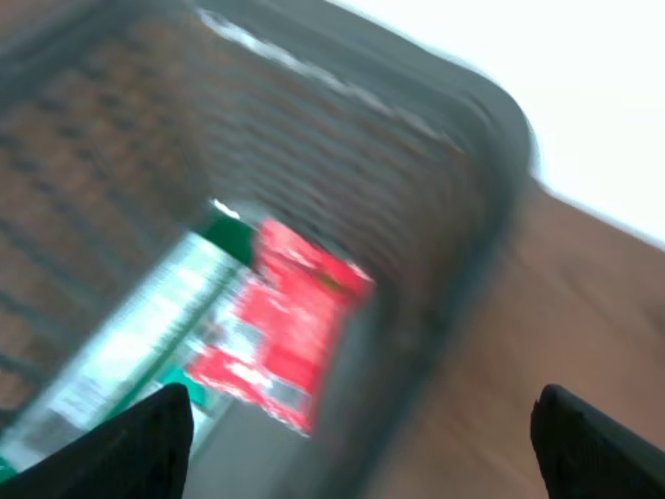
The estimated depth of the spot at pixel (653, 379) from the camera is 45.5 centimeters.
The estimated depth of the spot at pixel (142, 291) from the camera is 44.2 centimeters.
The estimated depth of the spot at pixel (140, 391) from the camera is 39.6 centimeters.
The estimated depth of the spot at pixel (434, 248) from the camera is 33.4 centimeters.
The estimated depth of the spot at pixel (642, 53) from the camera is 37.4 centimeters.
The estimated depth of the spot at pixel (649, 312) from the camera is 49.1 centimeters.
